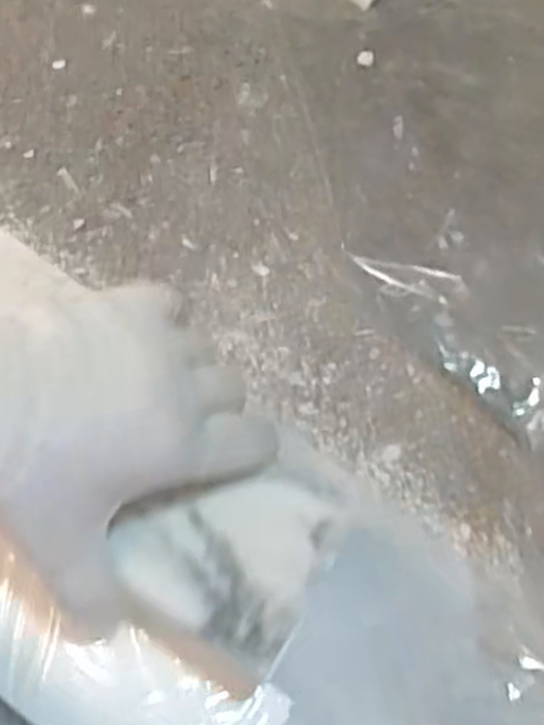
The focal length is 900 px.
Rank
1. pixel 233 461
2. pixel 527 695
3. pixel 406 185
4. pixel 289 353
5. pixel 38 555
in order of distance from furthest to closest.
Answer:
pixel 406 185 → pixel 289 353 → pixel 527 695 → pixel 233 461 → pixel 38 555

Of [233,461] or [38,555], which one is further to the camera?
[233,461]

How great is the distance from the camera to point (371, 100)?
59.8cm

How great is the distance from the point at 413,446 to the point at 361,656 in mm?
120

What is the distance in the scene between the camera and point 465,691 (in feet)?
1.509

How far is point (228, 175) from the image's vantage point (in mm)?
554

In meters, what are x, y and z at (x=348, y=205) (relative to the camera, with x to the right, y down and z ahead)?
(0.044, -0.096, 0.563)

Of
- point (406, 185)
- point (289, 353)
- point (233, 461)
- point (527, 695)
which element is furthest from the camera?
point (406, 185)

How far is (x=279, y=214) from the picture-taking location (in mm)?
550

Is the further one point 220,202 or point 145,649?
point 220,202

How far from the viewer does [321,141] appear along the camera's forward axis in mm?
580

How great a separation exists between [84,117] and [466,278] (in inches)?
10.00

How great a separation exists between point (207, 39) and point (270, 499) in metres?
0.345

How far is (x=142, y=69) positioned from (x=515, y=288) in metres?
0.268

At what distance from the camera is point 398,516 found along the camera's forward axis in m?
0.490

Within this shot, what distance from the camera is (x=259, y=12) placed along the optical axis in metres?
0.598

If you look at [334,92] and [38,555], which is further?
[334,92]

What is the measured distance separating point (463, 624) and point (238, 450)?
0.619 ft

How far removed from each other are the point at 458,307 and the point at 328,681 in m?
0.228

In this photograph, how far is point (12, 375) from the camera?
0.984 ft

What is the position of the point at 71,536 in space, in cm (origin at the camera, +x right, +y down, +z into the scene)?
(-7.3, 6.4, 31.9)

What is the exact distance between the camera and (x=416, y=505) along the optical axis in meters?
0.496

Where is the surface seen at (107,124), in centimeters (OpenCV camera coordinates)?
(-10.4, -14.9, 55.3)
